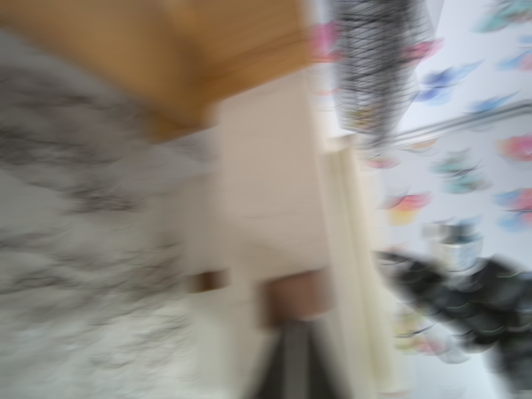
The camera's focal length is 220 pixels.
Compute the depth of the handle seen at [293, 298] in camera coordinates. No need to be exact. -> It's roughly 9 centimetres from the lens.
